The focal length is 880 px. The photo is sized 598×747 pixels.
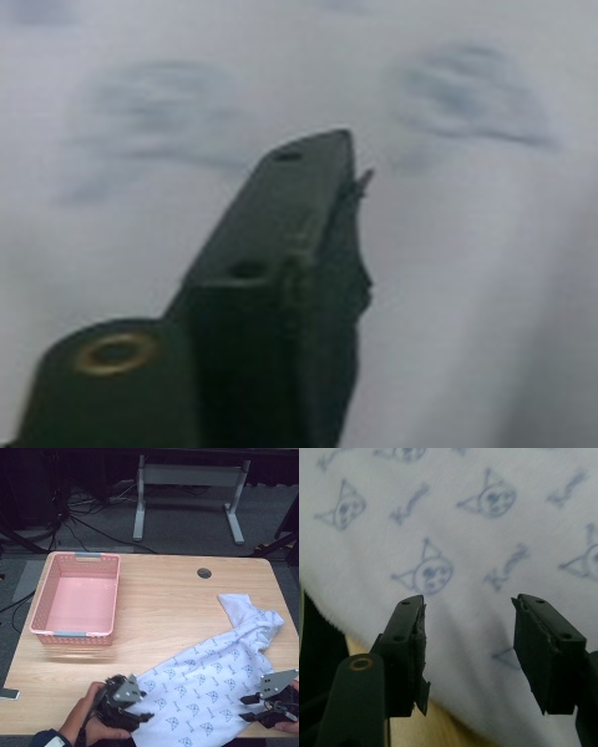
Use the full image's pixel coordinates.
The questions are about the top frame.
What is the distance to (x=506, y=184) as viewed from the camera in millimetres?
155

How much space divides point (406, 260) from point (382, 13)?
0.05 metres

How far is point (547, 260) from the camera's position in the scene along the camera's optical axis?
0.15 metres

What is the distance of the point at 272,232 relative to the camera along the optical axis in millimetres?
84

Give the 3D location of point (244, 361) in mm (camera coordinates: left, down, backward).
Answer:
(4, 12, -77)

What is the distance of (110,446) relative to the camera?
0.07 meters

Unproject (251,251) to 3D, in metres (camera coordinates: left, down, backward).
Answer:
(0.004, 0.003, -0.080)

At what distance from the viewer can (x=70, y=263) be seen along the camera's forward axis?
160 mm

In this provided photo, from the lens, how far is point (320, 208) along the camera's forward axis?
89mm

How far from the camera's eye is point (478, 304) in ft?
0.49

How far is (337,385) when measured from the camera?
0.09 meters
